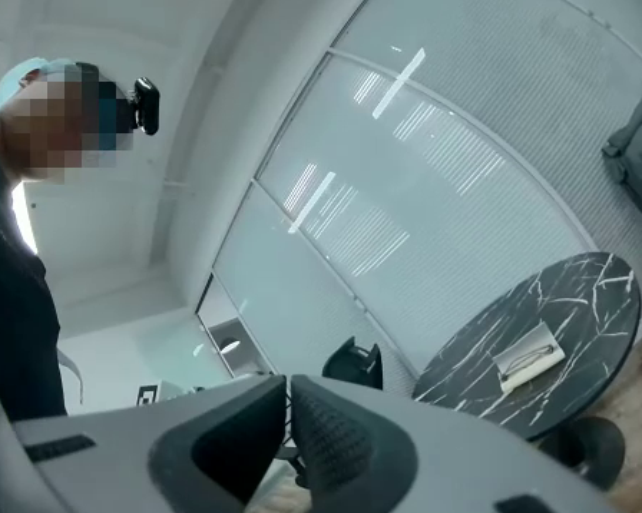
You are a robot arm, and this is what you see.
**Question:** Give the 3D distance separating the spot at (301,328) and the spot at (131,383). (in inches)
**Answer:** My estimate is 77.2 in.

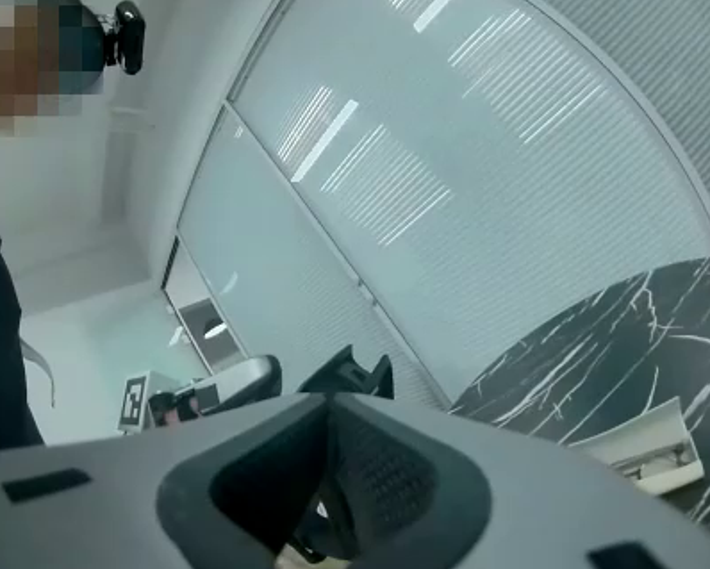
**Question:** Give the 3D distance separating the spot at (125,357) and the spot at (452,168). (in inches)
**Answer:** My estimate is 105.1 in.

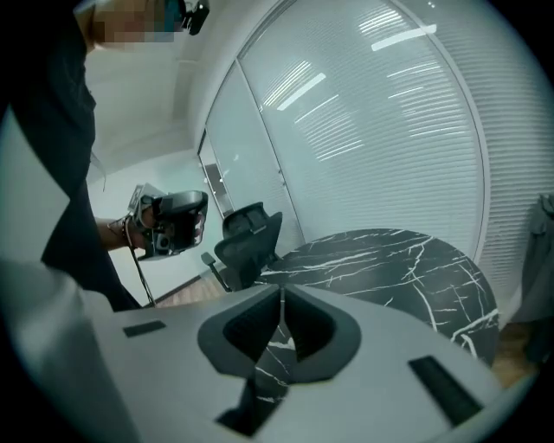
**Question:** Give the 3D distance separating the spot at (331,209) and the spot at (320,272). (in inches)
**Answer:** My estimate is 16.6 in.

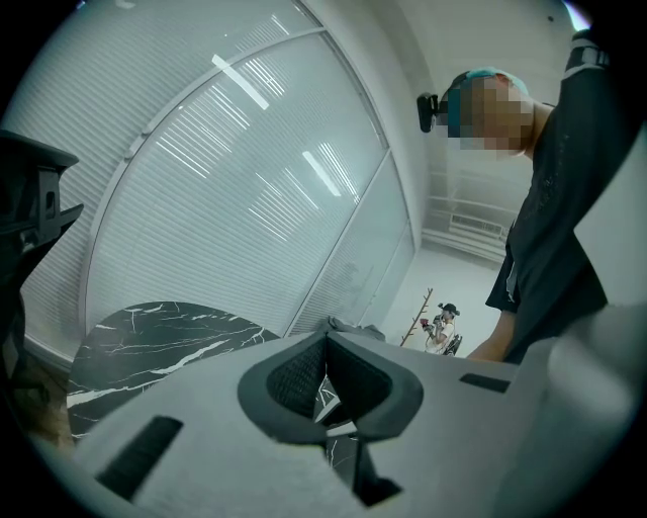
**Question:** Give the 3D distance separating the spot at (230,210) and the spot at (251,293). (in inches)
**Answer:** My estimate is 15.9 in.

